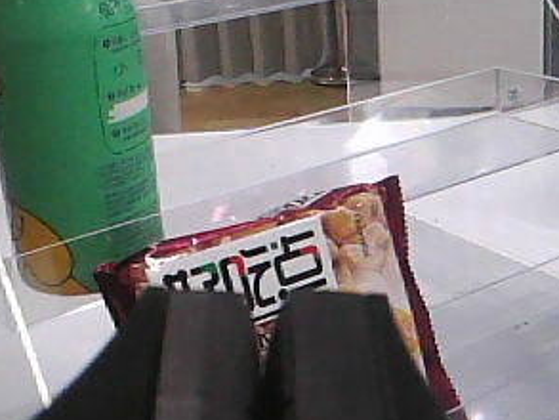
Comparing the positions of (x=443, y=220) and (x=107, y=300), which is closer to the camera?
(x=107, y=300)

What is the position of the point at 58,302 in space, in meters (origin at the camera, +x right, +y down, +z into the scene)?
(-0.092, 0.038, 0.391)

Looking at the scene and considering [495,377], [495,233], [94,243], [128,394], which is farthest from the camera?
[495,233]

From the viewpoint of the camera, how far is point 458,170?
0.48m

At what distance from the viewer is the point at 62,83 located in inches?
14.23

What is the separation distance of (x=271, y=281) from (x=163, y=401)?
0.950 ft

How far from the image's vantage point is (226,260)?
14.60 inches

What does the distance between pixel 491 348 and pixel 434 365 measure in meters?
0.11

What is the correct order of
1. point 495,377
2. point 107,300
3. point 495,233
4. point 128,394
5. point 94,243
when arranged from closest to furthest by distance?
1. point 128,394
2. point 107,300
3. point 94,243
4. point 495,377
5. point 495,233

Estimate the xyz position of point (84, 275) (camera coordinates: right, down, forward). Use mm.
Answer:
(-80, 27, 387)

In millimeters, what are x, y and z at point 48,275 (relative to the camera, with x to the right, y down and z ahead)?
(-95, 27, 387)

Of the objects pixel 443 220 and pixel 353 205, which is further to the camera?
pixel 443 220

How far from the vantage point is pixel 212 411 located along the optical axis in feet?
0.30

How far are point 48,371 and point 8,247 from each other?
15.2 centimetres

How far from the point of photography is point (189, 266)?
0.36m

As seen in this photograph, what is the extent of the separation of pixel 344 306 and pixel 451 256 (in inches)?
21.16

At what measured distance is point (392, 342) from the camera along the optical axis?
4.16 inches

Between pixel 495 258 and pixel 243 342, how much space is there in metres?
0.55

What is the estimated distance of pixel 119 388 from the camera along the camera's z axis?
92 millimetres

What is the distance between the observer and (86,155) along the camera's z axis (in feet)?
1.23

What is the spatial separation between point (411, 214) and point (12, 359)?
1.028 ft

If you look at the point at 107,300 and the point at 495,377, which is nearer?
the point at 107,300

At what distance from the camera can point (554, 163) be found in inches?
31.32
